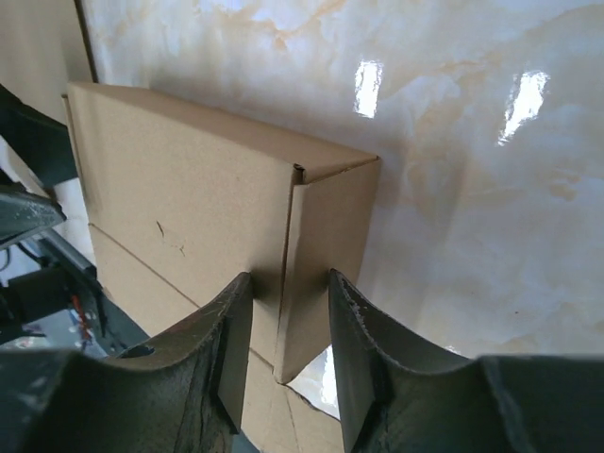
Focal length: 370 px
(1) What distance is the point at (x=378, y=243) from the camera at?
Solution: 16.2 centimeters
(2) quick check: the point at (x=41, y=219) or the point at (x=552, y=328) closer to cam?
Solution: the point at (x=552, y=328)
(3) Could you figure out which of the point at (x=371, y=327) and the point at (x=525, y=333) is farther away?
Solution: the point at (x=525, y=333)
